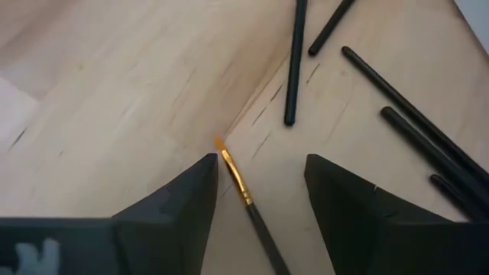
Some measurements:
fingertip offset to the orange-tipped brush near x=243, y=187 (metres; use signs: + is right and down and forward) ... [-0.010, 0.001, -0.004]
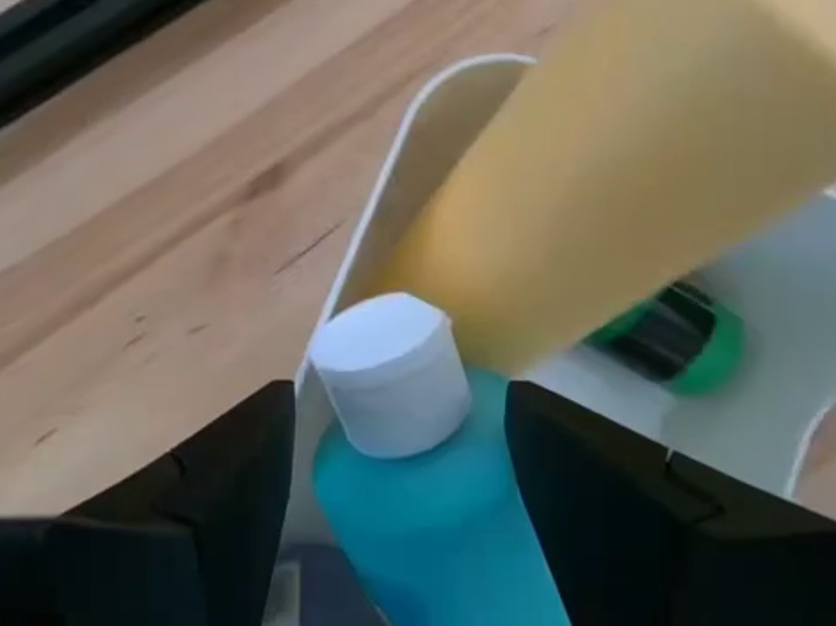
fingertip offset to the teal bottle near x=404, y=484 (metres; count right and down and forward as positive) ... [0.000, 0.012, -0.006]
